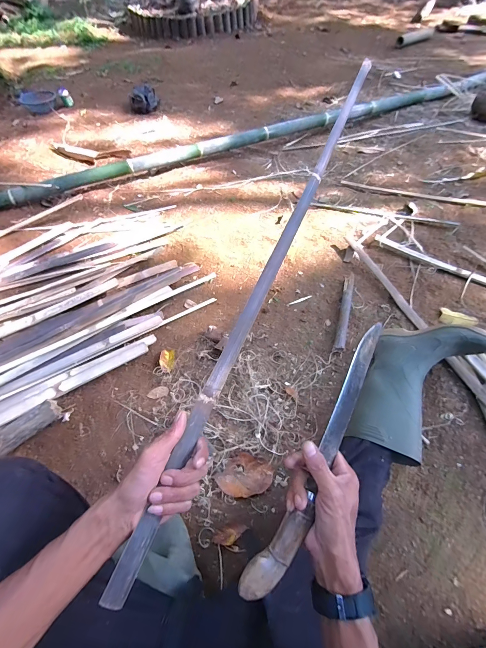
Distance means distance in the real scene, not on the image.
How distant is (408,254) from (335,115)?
1310 millimetres

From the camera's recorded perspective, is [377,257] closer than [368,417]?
No

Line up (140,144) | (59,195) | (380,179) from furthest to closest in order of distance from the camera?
1. (140,144)
2. (380,179)
3. (59,195)

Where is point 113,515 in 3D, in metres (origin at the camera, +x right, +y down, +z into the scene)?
(-0.137, 0.203, 0.314)

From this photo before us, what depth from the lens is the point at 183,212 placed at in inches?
54.23

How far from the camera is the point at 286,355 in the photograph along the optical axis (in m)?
0.89

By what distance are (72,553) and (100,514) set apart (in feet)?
0.13

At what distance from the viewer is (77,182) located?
145.0 centimetres

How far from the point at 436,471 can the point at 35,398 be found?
102.9 centimetres

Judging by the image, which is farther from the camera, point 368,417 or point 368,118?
point 368,118

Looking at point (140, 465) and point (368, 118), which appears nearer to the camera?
point (140, 465)

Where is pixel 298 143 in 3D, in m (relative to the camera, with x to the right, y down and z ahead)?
(0.347, -1.139, 1.874)

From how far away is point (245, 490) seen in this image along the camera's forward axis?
2.243 ft

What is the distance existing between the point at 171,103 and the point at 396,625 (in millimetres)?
2960

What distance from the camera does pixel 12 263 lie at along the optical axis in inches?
44.31

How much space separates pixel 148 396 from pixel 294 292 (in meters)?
0.59

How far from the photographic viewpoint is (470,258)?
112.0cm

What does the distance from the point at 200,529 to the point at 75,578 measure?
402 millimetres

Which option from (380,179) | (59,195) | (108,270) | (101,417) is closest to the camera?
(101,417)

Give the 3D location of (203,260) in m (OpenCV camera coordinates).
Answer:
(-0.152, -0.249, 1.161)

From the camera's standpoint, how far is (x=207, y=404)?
1.229 feet

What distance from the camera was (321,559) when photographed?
32.7 cm

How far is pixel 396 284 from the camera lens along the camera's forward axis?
3.406 ft
